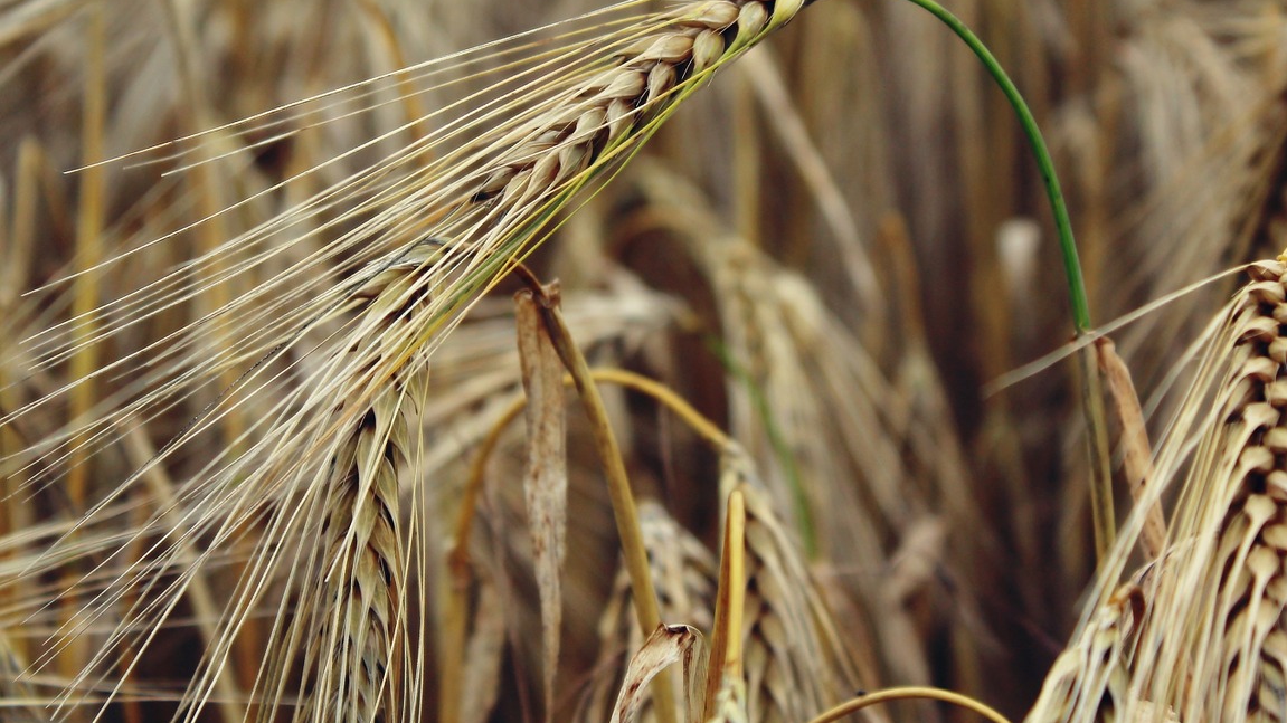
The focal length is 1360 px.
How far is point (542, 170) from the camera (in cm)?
20.8
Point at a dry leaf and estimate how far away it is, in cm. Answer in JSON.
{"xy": [542, 479], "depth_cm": 24.7}
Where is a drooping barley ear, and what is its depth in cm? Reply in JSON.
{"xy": [1254, 525], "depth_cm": 20.7}
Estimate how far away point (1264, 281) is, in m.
0.22
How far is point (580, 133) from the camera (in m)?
0.21
